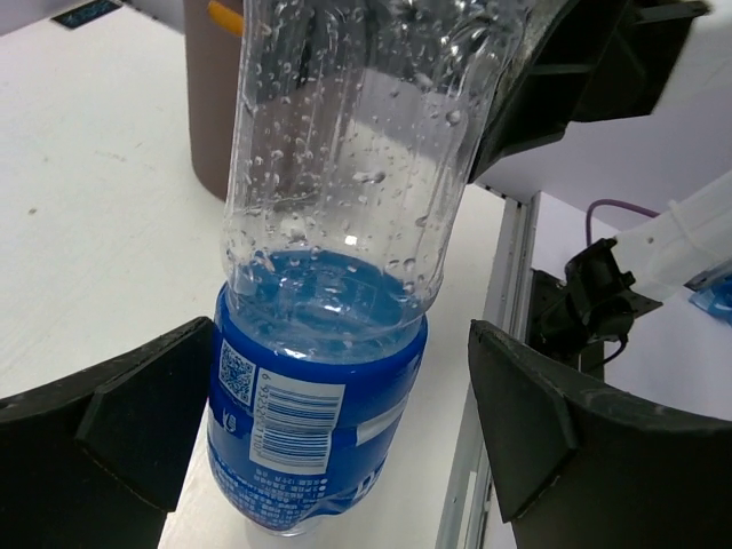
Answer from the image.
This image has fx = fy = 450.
Which is closer to the camera if you compare pixel [245, 371] and pixel [658, 36]?
1: pixel [245, 371] 2: pixel [658, 36]
=> 1
Guess how far pixel [192, 278] is from the lens.
1: 86.2cm 2: 45.4cm
=> 2
Compute the norm of the vector from pixel [254, 88] to pixel [534, 333].
1: 282.6cm 2: 161.1cm 3: 52.3cm 4: 91.8cm
=> 3
distance from camera to pixel [120, 105]?
1: 95.6cm 2: 55.8cm
=> 2
